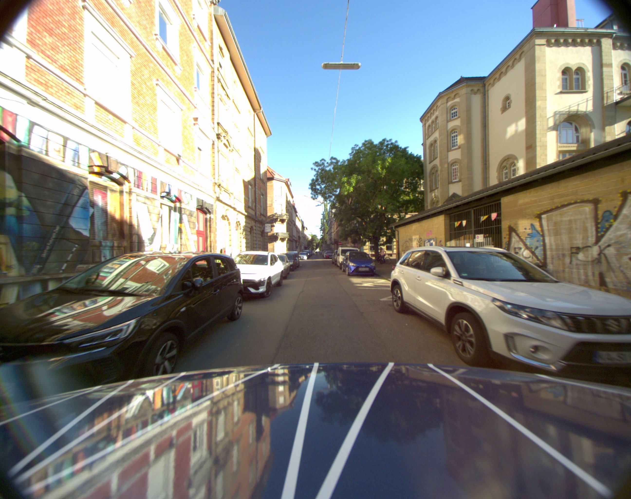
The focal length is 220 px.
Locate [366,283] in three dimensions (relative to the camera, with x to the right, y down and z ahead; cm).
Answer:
(254, 161, 1134)

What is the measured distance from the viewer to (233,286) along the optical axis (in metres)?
4.92

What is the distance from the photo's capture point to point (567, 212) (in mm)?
5716

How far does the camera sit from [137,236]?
728cm

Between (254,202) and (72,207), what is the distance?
16.0 metres

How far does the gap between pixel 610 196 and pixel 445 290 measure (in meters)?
4.99

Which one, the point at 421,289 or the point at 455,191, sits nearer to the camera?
the point at 421,289

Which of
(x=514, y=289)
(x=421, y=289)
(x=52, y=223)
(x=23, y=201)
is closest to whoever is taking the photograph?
(x=514, y=289)

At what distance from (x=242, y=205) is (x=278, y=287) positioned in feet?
32.2

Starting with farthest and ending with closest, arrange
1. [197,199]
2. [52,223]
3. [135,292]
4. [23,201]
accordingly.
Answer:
1. [197,199]
2. [52,223]
3. [23,201]
4. [135,292]

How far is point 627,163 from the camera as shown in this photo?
15.2ft

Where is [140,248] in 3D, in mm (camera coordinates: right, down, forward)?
(-5873, -115, 7376)

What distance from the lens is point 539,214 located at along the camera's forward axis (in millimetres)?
6440

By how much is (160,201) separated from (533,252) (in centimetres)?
1311

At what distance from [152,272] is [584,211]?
9.27 metres

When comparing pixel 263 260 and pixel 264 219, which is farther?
pixel 264 219

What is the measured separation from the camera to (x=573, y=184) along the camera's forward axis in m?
5.56

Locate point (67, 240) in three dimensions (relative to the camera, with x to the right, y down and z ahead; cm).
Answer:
(-588, -26, 523)

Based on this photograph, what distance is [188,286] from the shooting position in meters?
3.38

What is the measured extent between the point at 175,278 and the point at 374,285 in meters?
8.87

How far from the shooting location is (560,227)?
589cm

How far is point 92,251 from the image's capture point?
590cm

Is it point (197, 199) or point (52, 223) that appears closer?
point (52, 223)
